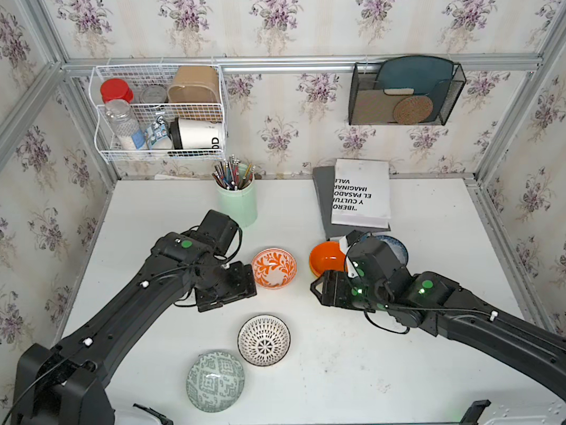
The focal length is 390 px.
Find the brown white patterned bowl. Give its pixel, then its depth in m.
(264, 340), 0.877 m
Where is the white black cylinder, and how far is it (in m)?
(185, 134), 0.937 m
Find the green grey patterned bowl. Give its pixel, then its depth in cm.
(216, 379), 83.0 cm
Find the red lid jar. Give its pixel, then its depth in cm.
(112, 89), 93.0 cm
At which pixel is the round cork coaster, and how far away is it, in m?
(408, 110), 0.990 m
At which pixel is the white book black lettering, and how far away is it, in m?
(361, 197), 1.068 m
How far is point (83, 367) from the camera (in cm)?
41.6
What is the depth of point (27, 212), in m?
0.874
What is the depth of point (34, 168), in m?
0.898
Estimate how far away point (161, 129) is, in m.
0.940
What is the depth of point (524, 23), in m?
0.918
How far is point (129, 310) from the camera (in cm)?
47.8
